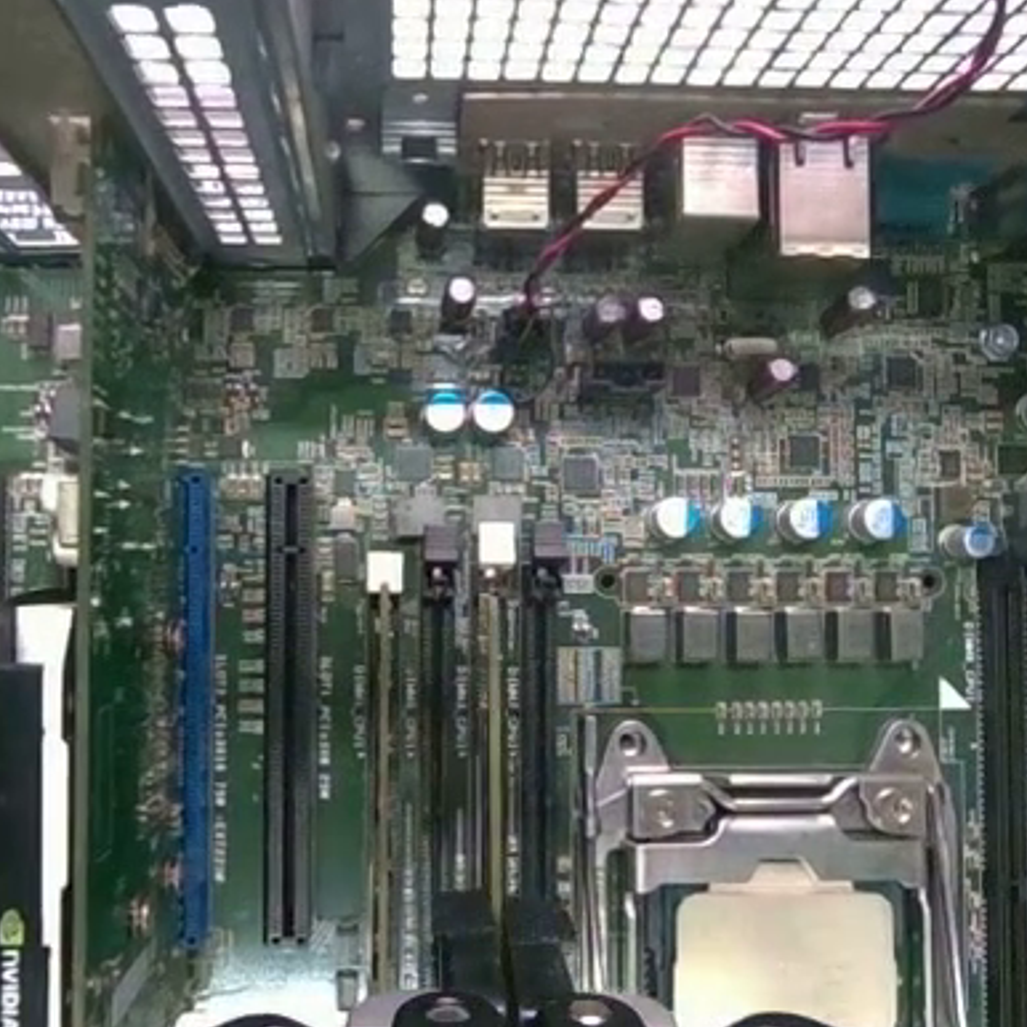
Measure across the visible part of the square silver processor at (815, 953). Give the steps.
Physical span ≈ 4.3 cm
Edges: (675, 958), (896, 951)
Span in the image = √((896 - 675)² + (958 - 951)²) = 221 px
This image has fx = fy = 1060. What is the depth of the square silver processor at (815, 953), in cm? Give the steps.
Depth = focal length · physical span / span in the image = 1060 · 4.3 / 221 = 20.6 cm
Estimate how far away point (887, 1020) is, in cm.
20.2
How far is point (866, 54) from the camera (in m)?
0.17
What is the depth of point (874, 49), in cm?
16.7
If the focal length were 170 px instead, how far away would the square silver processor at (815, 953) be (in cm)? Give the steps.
Depth = focal length · physical span / span in the image = 170 · 4.3 / 221 = 3.3 cm
